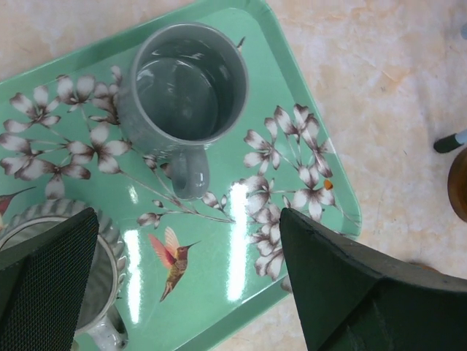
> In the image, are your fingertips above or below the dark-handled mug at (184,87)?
Below.
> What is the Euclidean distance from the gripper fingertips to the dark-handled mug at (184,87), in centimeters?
Around 19.6 cm.
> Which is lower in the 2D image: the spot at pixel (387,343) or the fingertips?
The spot at pixel (387,343).
